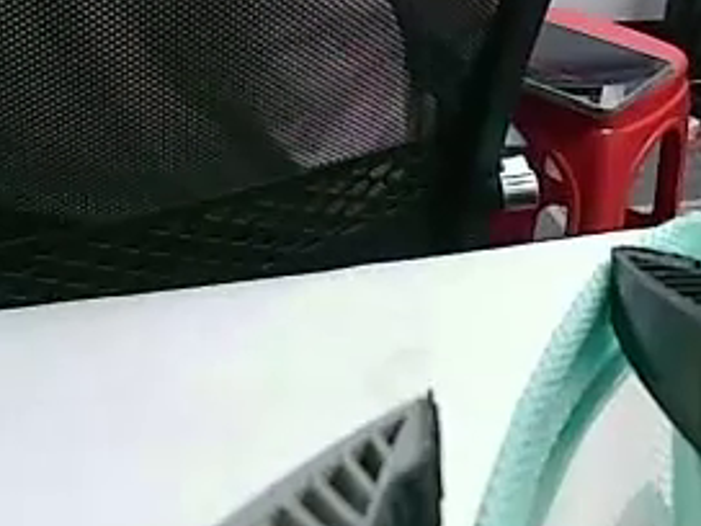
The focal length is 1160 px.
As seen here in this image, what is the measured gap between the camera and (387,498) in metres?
0.110

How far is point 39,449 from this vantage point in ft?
1.438

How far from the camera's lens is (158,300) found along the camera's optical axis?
1.656ft

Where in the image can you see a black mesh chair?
[153,14]

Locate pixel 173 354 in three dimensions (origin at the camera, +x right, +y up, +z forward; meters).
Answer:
(-0.068, -0.035, 0.474)

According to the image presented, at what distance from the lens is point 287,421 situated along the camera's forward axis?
0.438m

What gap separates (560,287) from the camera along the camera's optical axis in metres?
0.489

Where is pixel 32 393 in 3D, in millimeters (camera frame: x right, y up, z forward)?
(-117, -48, 463)

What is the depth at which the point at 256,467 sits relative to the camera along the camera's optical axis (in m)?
0.422

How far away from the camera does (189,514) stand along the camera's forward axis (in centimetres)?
40.7

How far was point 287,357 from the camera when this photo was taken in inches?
18.39
